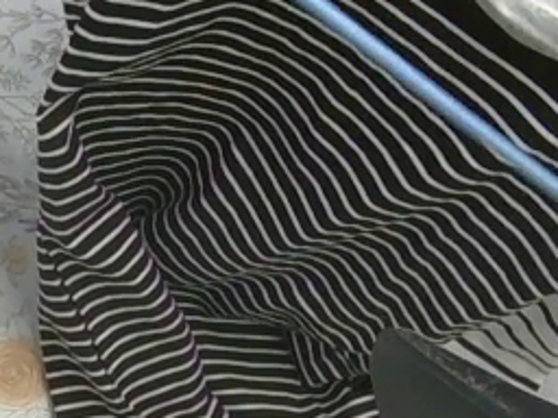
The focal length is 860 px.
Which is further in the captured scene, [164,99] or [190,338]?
[190,338]

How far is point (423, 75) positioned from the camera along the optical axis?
1.118 feet

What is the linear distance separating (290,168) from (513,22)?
121mm

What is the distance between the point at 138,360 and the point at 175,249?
0.067 m

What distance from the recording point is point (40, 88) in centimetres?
54.2

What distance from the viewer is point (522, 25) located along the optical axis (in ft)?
1.047

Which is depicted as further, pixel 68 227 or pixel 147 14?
pixel 68 227

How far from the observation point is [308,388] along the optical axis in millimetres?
532

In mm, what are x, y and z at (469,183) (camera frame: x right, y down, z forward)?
(75, -10, 361)

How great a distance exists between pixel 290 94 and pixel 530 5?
4.33 inches

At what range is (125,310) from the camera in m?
0.434

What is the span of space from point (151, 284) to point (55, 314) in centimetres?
6.8

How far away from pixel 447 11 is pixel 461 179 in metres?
0.071

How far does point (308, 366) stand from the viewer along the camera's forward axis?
53.2cm

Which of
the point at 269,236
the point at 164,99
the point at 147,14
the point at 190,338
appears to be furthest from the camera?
the point at 190,338

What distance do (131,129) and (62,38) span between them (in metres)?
0.200

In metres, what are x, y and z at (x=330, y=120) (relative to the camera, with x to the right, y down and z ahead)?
(0.020, -0.037, 0.376)

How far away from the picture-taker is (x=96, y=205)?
39.3 cm

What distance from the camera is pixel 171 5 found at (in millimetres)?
323

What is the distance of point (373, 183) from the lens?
0.380m

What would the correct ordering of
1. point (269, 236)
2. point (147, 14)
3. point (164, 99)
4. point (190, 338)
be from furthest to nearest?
point (190, 338), point (269, 236), point (164, 99), point (147, 14)

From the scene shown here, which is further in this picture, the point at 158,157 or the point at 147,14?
the point at 158,157

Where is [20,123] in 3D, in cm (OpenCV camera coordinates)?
(-16.4, -5.5, 52.7)
